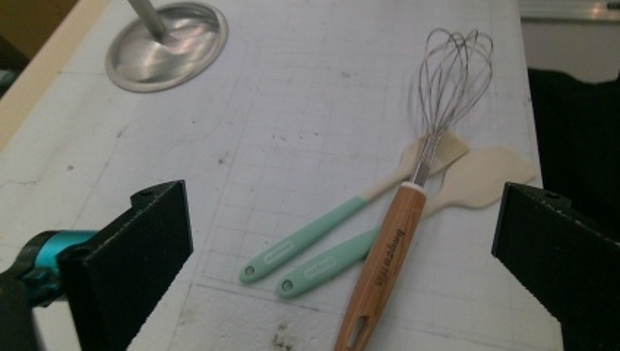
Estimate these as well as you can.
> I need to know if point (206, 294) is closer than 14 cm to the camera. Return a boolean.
False
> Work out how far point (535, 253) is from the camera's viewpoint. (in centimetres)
Roughly 7.8 cm.
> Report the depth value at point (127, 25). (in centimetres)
That's 39.1 cm.
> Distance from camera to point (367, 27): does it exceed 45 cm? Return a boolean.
False
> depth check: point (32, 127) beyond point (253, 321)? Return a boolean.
True
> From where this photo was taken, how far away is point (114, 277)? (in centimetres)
I'd estimate 6.3 cm.
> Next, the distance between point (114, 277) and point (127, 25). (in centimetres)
That's roughly 43.1 cm.
